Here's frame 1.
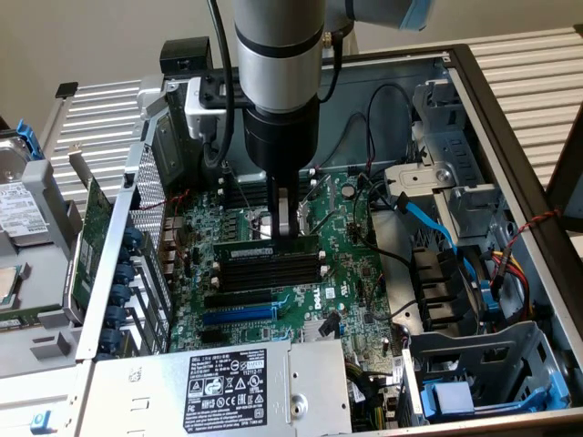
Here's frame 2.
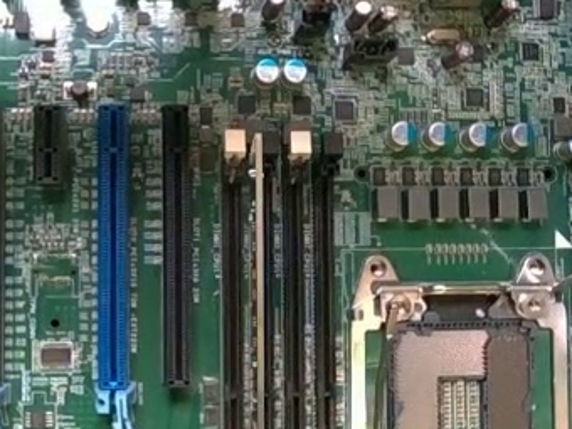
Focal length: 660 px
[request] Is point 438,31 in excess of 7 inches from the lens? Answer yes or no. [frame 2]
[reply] Yes.
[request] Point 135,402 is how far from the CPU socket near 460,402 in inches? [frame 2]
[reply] 4.3
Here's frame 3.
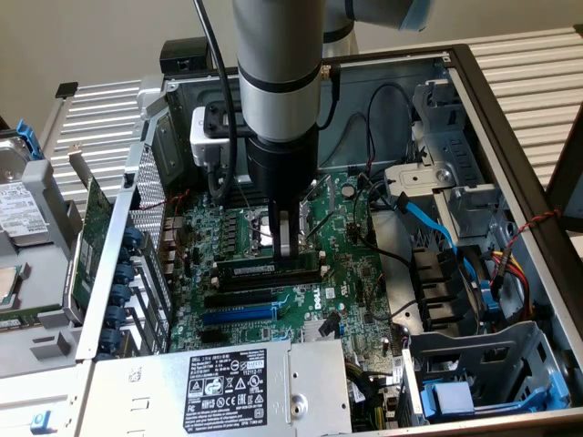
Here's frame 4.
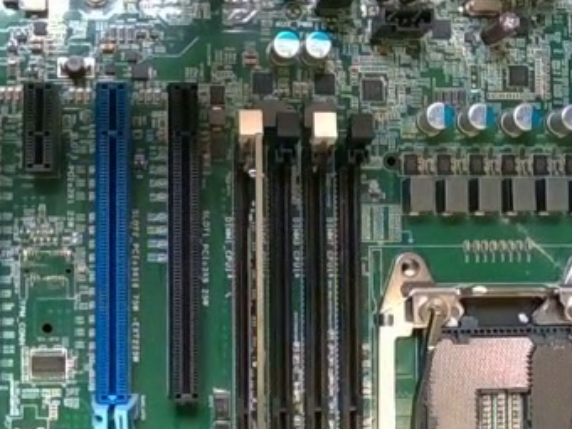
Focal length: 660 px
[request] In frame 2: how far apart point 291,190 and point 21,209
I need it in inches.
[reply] 3.5
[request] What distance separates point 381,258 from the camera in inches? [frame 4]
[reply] 8.0
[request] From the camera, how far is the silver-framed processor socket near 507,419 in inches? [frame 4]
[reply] 8.1
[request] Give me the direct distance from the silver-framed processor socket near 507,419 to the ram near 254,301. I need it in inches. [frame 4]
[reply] 3.3
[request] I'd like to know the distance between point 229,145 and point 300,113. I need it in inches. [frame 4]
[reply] 0.9
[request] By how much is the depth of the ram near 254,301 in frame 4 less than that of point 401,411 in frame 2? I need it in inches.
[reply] 1.2
